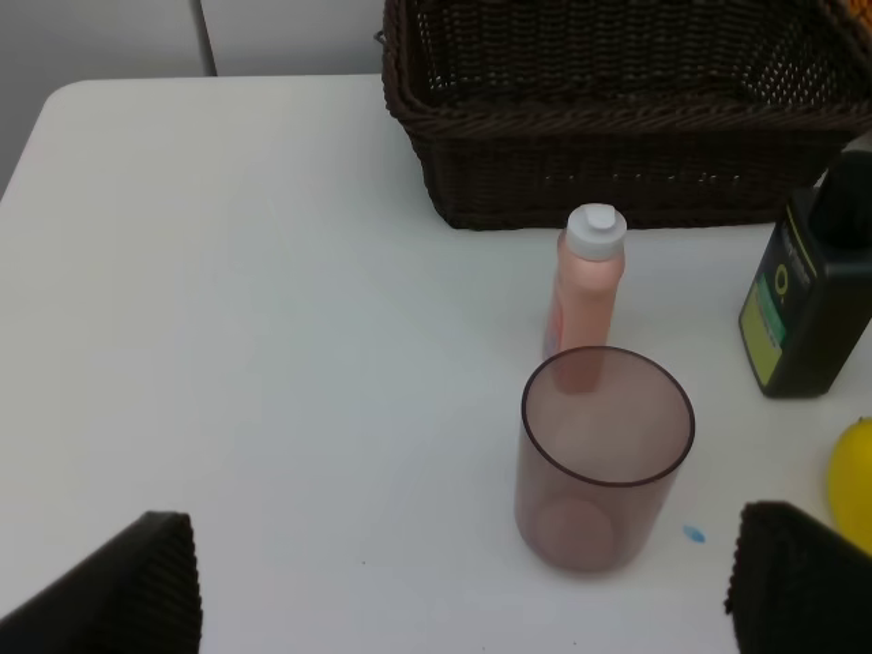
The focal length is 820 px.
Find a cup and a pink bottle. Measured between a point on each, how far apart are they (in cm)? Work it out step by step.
Cup: pixel (606, 455), depth ≈ 37.9 cm
Pink bottle: pixel (590, 290), depth ≈ 39.9 cm
Gap in the image plane ≈ 7.7 cm
Depth gap = 39.9 - 37.9 = 2.0 cm
Total distance = sqrt(gap in the image plane^2 + depth gap^2) = sqrt(7.7^2 + 2.0^2) = 8.0 cm
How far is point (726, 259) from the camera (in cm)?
54.9
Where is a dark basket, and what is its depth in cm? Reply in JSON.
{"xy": [613, 123], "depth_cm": 47.2}
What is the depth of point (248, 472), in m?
0.441
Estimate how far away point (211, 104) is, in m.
0.665
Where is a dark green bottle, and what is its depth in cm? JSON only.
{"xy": [810, 308], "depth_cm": 40.2}
